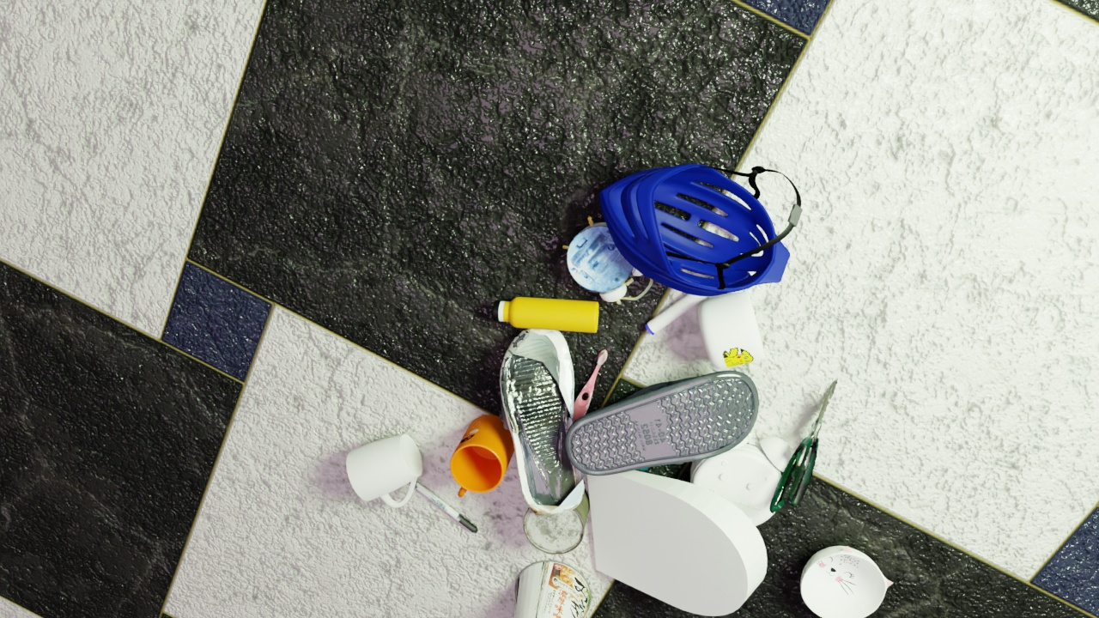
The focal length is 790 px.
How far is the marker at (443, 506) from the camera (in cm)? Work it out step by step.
Opposite edges: (415, 484), (477, 531)
Real span across the view ≈ 12.0 cm
Apparent span = √((477 − 415)² + (531 − 484)²) = 78 px
Depth = focal length × real span ÷ apparent span = 790 × 12.0 ÷ 78 = 121.5 cm
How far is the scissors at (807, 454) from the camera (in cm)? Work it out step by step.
Opposite edges: (836, 382), (771, 512)
Real span across the view ≈ 19.9 cm
Apparent span = √((836 − 771)² + (512 − 382)²) = 145 px
Depth = focal length × real span ÷ apparent span = 790 × 19.9 ÷ 145 = 108.4 cm
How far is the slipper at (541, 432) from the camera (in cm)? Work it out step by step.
Opposite edges: (533, 328), (547, 513)
Real span across the view ≈ 26.3 cm
Apparent span = √((547 − 533)² + (513 − 328)²) = 186 px
Depth = focal length × real span ÷ apparent span = 790 × 26.3 ÷ 186 = 111.7 cm
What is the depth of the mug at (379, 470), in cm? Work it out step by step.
Opposite edges: (345, 469), (423, 469)
Real span across the view ≈ 11.7 cm
Apparent span = 423 − 345 = 78 px
Depth = focal length × real span ÷ apparent span = 790 × 11.7 ÷ 78 = 118.5 cm
